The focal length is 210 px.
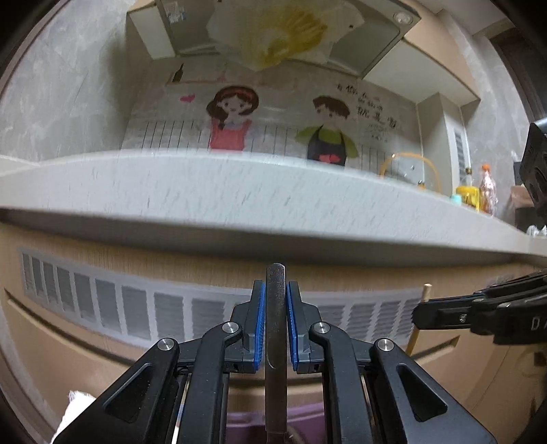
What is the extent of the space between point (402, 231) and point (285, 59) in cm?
93.7

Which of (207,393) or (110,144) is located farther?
(110,144)

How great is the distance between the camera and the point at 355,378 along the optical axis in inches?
1.91

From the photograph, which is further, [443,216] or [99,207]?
[443,216]

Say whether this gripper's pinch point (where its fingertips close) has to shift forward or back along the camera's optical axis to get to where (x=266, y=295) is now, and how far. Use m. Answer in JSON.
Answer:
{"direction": "back", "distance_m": 0.026}

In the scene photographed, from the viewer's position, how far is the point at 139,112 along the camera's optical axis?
0.64 m

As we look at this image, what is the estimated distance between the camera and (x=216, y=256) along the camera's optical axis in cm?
16.1

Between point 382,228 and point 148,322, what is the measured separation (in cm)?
21.9

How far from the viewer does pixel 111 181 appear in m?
0.12

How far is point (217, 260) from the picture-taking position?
0.16 meters

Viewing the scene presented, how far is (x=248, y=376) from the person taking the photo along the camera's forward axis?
6.74 inches

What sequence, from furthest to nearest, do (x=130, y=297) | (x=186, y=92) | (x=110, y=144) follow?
(x=186, y=92), (x=110, y=144), (x=130, y=297)

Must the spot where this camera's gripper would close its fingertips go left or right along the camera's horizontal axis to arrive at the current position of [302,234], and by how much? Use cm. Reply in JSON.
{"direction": "right", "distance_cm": 2.0}

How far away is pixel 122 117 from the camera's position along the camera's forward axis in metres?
0.58

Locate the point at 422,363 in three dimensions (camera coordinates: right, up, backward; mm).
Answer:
(218, -195, -205)

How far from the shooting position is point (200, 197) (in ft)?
0.44

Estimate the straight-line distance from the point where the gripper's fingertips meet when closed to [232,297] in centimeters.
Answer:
5.2

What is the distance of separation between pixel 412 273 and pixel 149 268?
0.844ft

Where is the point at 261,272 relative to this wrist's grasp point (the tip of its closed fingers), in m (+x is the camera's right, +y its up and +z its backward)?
(-0.010, 0.002, -0.036)

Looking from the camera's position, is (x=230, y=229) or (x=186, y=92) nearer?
(x=230, y=229)

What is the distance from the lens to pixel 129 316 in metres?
0.15

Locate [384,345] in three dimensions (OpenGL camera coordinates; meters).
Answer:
(0.040, -0.042, -0.061)

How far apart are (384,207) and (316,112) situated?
0.74m

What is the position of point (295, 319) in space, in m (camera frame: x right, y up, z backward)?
(0.009, -0.038, -0.084)

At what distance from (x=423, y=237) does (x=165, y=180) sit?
221 millimetres

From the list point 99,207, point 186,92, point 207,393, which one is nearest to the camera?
point 207,393

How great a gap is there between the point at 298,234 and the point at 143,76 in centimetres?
104.1
